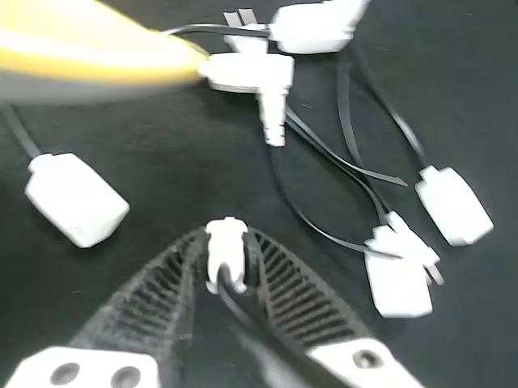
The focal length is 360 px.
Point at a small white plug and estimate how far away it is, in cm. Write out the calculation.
Position in the image: (225, 257)
Opposite edges: (208, 255), (245, 255)
Size in the image = 245 − 208 = 37 px
True size ≈ 1.2 cm
Distance = focal length × true size ÷ size in the image = 360 × 1.2 ÷ 37 = 11.7 cm
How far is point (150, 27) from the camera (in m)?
0.248
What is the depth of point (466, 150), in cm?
29.8
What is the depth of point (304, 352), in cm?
7.9
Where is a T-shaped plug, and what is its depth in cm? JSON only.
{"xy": [255, 77], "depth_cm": 24.3}
